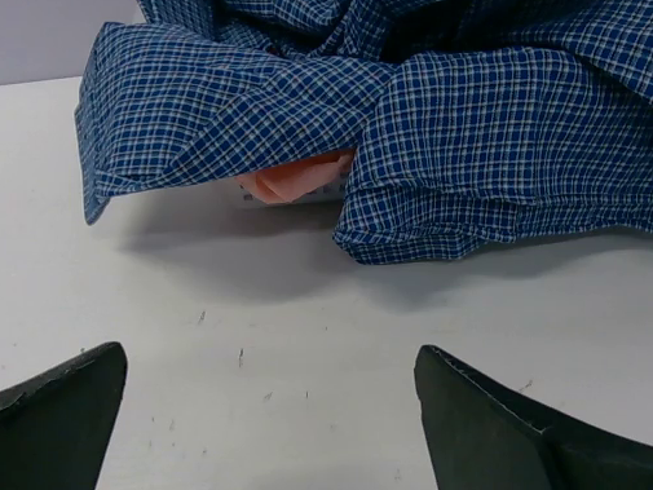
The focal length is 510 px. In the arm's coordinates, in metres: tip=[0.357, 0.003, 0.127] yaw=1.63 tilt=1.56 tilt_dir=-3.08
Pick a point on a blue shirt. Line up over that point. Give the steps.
Blue shirt: pixel (444, 115)
Where the gripper would land: (296, 488)
Offset right in the picture ~ 0.076 m
Offset up in the picture ~ 0.126 m
Picture right, in the arm's axes = (cos(yaw), sin(yaw)) = (cos(1.63), sin(1.63)) = (-0.059, 0.998)
Picture up, in the arm's axes = (-sin(yaw), cos(yaw)) = (-0.998, -0.059)
Move = offset right * picture right + offset up * picture up = 0.076 * (-0.059, 0.998) + 0.126 * (-0.998, -0.059) = (-0.130, 0.068) m
Target = tip + move = (0.357, 0.003) + (-0.130, 0.068) = (0.227, 0.071) m
Length of the move = sqrt((-0.130)**2 + 0.068**2) = 0.147 m
Lined up before moving (within 0.02 m)? 0.147 >= 0.02, so no
